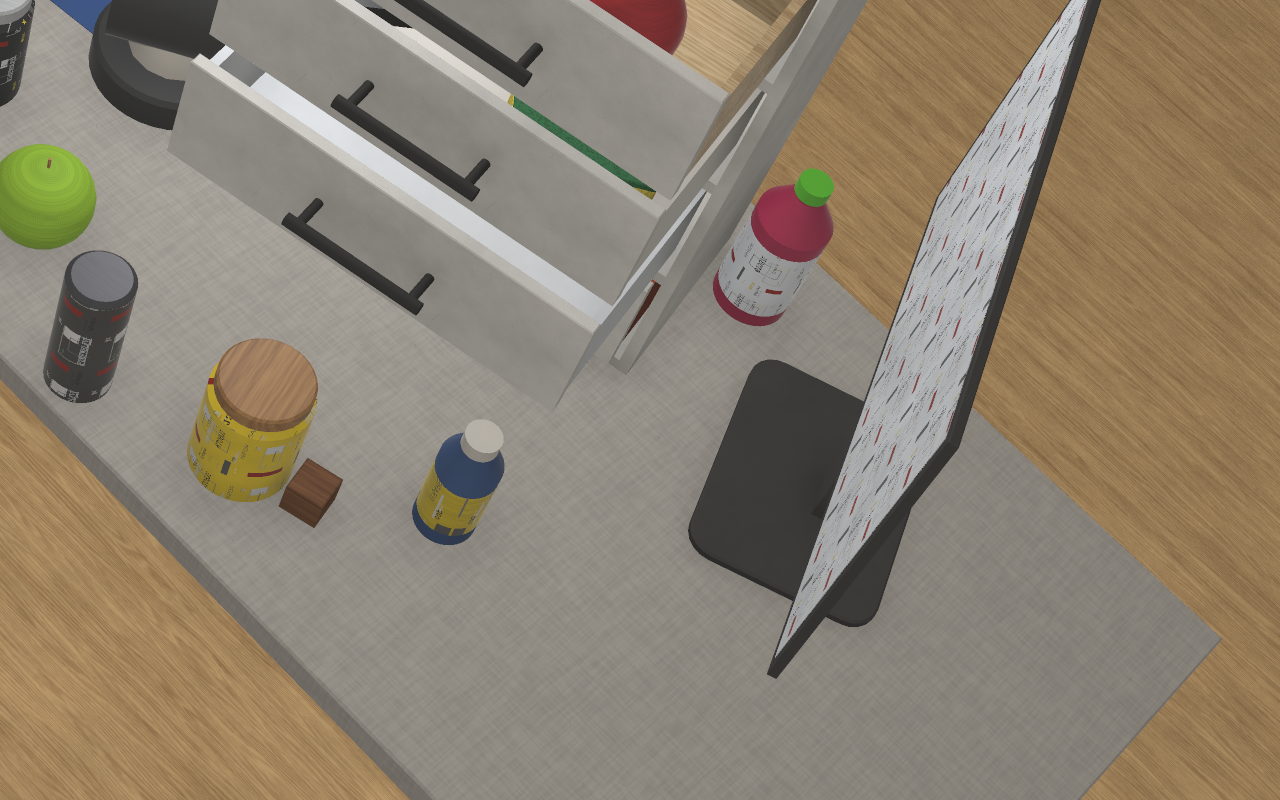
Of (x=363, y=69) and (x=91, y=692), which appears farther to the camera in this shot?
(x=91, y=692)

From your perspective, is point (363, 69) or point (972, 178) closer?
point (363, 69)

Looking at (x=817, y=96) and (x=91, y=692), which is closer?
(x=91, y=692)

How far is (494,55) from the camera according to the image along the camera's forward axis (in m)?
1.632

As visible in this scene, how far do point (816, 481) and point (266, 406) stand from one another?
49.8 cm

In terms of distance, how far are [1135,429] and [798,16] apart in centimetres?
175.8

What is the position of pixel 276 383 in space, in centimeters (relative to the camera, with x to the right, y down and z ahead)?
(-26.8, -1.2, 182.1)

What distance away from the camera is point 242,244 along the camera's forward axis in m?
2.024

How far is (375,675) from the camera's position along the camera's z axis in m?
1.845

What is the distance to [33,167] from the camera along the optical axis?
190.6 cm

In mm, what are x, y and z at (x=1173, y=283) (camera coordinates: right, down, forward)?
(767, -167, 3549)

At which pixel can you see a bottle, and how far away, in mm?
(776, 250), 2069 mm

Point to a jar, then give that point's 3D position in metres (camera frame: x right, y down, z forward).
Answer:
(253,420), at (-0.282, 0.015, 1.799)

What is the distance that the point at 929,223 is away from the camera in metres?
2.105

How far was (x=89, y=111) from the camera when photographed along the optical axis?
2.049 m

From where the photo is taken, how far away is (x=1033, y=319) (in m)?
3.421

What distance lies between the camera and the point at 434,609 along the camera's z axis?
1893 millimetres

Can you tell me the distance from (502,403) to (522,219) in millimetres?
288

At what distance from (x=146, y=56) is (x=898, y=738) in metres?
0.828
